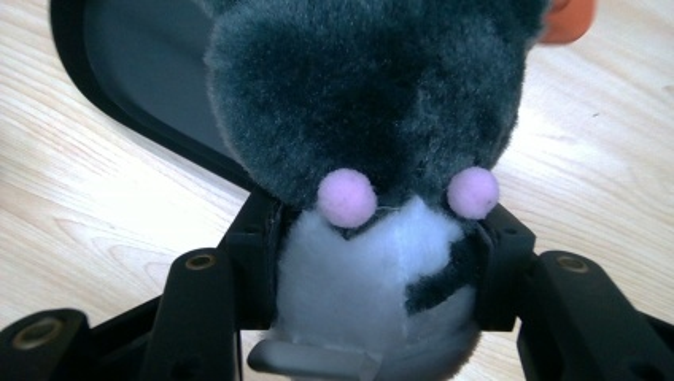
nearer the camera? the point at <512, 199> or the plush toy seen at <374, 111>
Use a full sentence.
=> Weighing the point at <512, 199> against the plush toy seen at <374, 111> for camera distance, the nearer is the plush toy seen at <374, 111>.
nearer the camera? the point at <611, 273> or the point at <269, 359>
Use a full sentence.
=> Weighing the point at <611, 273> against the point at <269, 359> for camera distance, the nearer is the point at <269, 359>.
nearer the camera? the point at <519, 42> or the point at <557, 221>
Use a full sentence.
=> Weighing the point at <519, 42> against the point at <557, 221> for camera distance, the nearer is the point at <519, 42>.
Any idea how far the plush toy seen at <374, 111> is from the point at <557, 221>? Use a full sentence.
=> The direct distance between the plush toy seen at <374, 111> and the point at <557, 221> works out to 24.3 cm.
